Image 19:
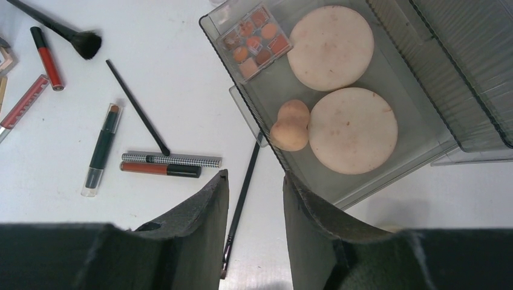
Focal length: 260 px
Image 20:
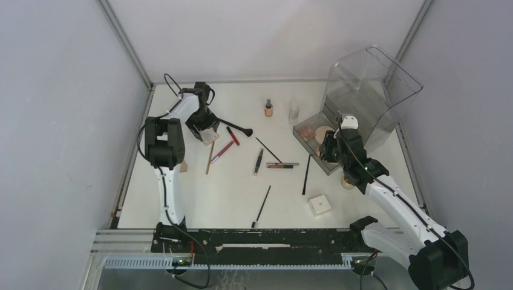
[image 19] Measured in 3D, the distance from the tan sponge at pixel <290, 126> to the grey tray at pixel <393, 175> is 120 millimeters.
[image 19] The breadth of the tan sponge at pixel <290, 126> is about 35 millimeters.
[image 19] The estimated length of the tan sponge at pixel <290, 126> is 52 millimeters.
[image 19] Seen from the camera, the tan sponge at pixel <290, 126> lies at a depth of 246 millimeters.
